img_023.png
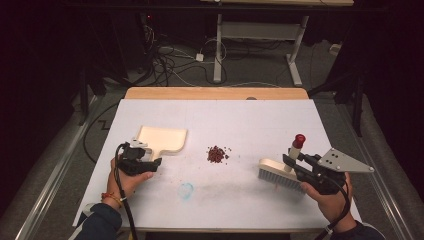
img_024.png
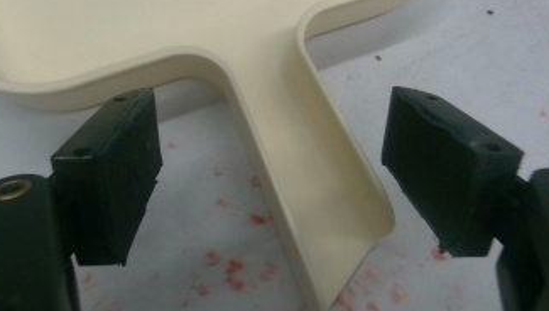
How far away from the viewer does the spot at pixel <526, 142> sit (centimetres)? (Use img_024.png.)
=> 13.2
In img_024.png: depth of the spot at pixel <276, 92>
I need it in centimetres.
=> 13.1
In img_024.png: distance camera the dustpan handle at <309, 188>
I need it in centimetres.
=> 12.1
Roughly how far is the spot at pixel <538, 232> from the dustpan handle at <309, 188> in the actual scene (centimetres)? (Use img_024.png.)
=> 6.6
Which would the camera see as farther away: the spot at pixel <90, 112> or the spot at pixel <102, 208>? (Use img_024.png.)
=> spot at pixel <90, 112>
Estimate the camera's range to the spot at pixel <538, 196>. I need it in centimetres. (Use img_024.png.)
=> 6.7
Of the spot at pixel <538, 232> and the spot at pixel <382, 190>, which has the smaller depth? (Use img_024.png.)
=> spot at pixel <538, 232>
